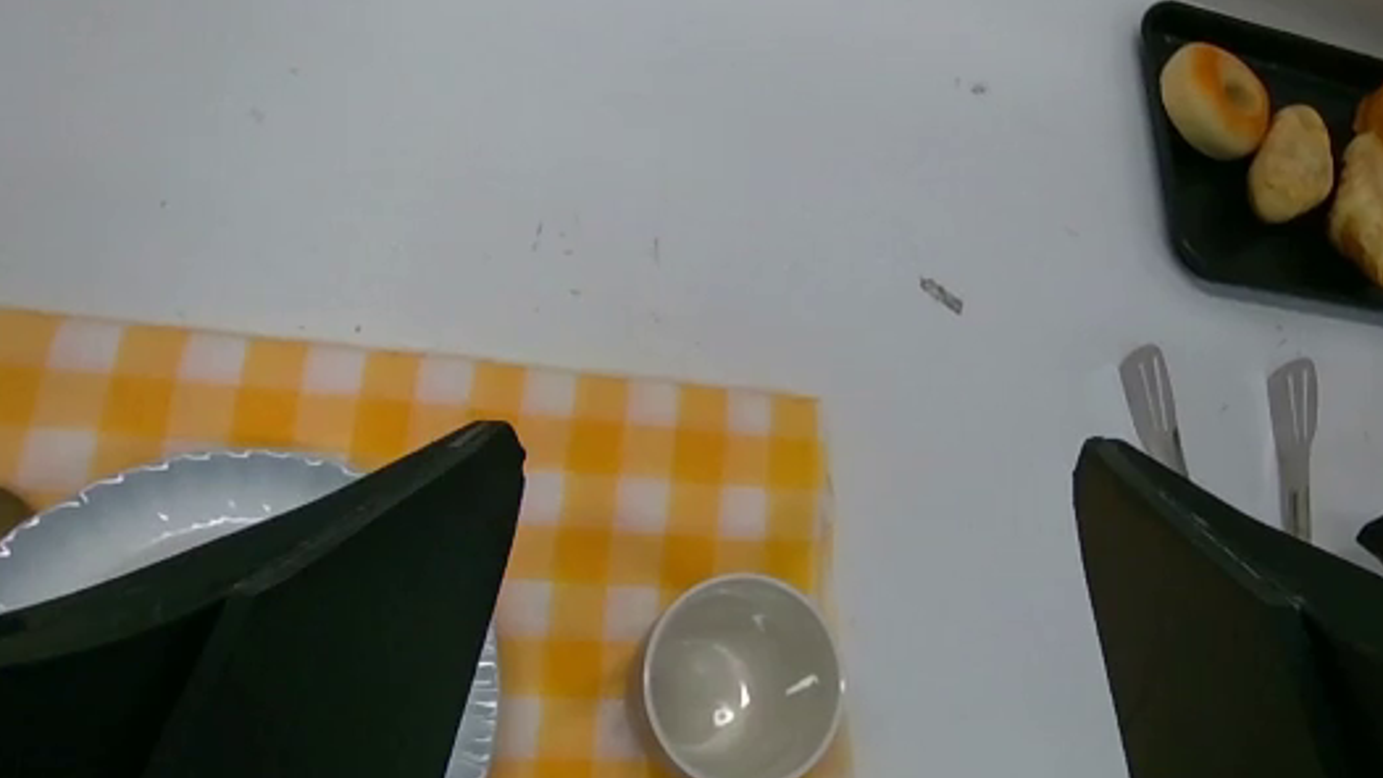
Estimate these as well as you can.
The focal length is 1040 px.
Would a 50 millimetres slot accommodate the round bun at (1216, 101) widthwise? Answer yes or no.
No

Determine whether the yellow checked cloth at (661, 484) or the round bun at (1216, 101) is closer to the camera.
The yellow checked cloth

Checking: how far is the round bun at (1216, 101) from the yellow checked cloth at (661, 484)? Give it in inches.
18.4 inches

